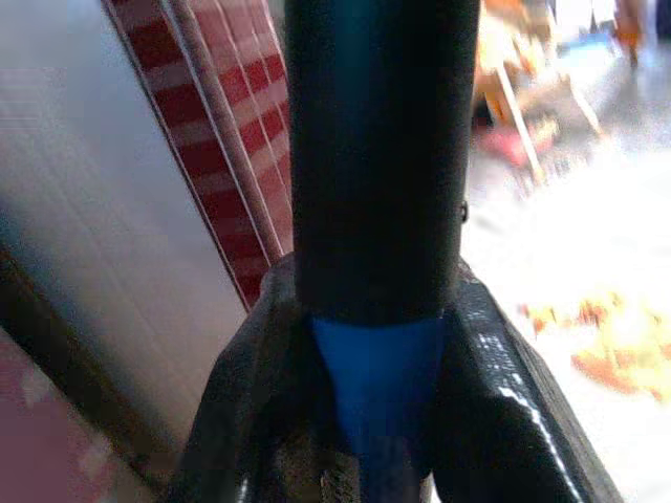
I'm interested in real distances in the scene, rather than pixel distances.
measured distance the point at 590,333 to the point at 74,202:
1.18 m
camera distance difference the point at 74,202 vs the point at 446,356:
0.45 m
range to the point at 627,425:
0.91 m
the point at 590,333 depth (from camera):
1.11 m
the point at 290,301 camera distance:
0.07 m
